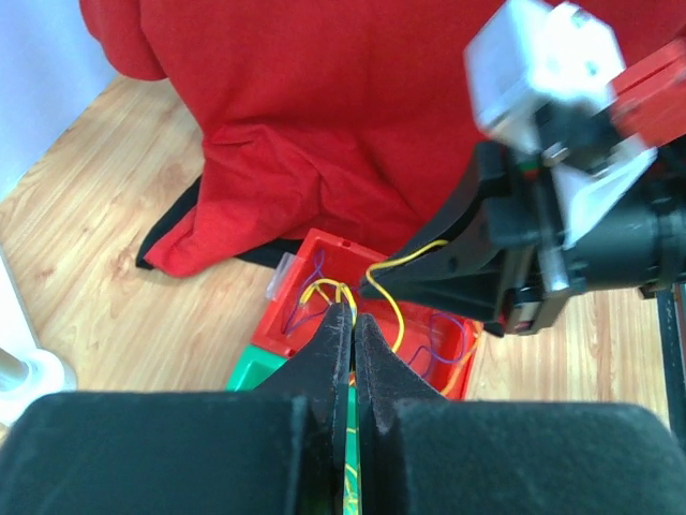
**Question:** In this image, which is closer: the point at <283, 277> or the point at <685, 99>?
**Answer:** point at <685, 99>

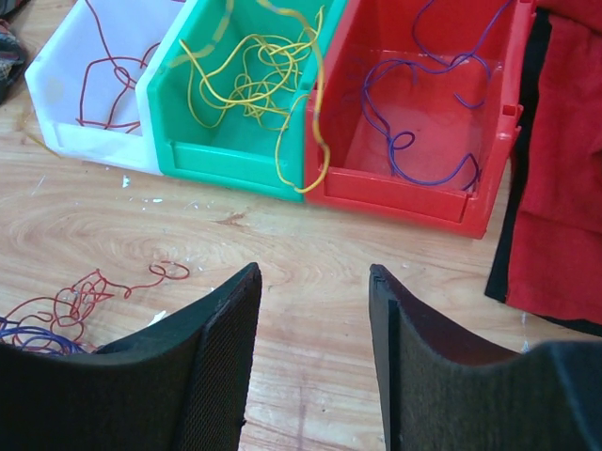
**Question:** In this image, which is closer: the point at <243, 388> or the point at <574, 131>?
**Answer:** point at <243, 388>

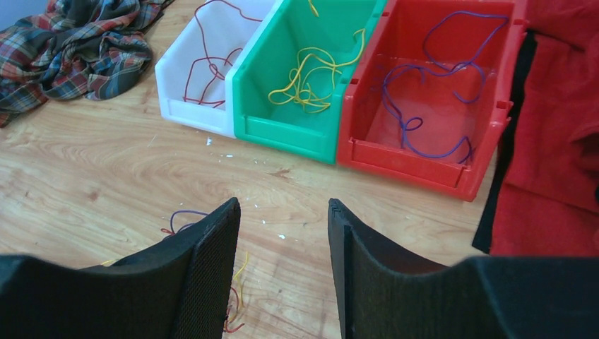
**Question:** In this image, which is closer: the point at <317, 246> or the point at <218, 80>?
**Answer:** point at <317, 246>

